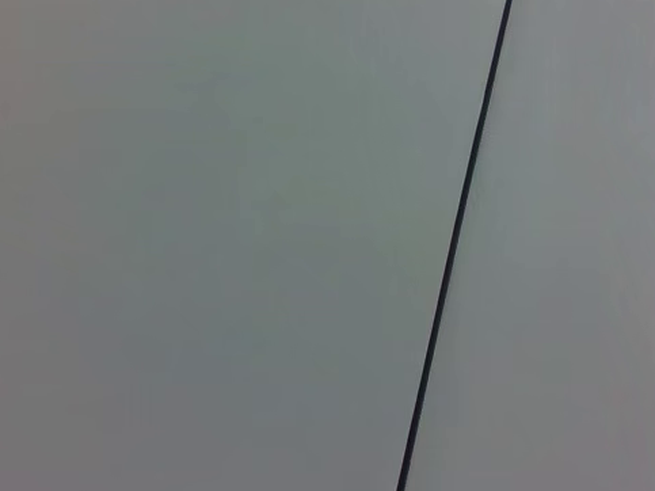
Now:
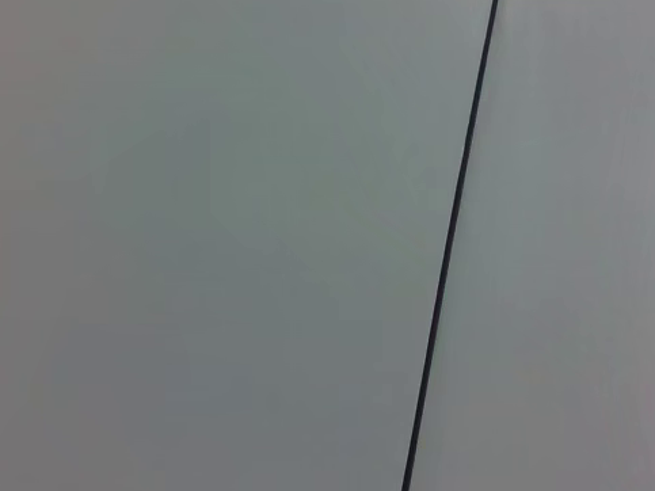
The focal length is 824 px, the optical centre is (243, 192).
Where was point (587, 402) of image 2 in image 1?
[599, 358]
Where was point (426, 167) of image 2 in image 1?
[441, 118]
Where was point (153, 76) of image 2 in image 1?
[163, 21]
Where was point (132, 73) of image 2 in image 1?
[141, 17]
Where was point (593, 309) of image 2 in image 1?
[609, 265]
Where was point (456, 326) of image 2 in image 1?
[467, 279]
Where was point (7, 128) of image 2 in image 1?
[13, 71]
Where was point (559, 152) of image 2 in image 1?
[580, 105]
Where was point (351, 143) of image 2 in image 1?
[365, 92]
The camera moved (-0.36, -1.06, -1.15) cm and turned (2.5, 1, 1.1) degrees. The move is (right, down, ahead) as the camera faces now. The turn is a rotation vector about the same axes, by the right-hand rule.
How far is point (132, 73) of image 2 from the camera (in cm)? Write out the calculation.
Match in image 1: (141, 17)
Lens distortion: small
Corrected for the turn = (141, 17) rotated by (-2.5, -1, -1.1) degrees = (124, 56)
Shift in y = 56 - 73 = -17 px
Pixels from centre = 56 - 192 = -136 px
Depth = (focal length × move down - pixels from centre × move ahead) / shift = (824 × (-1.06) - (-136) × (-1.15)) / (-17) = (-873.44 - 156.4) / (-17) = -1029.84 / (-17) = 60.6 cm
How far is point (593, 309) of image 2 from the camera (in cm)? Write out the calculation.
Match in image 1: (609, 265)
Lens distortion: small
Corrected for the turn = (609, 265) rotated by (-2.5, -1, -1.1) degrees = (595, 294)
Shift in y = 294 - 309 = -15 px
Pixels from centre = 294 - 192 = 102 px
Depth = (focal length × move down - pixels from centre × move ahead) / shift = (824 × (-1.06) - 102 × (-1.15)) / (-15) = (-873.44 - (-117.3)) / (-15) = -756.14 / (-15) = 50.4 cm
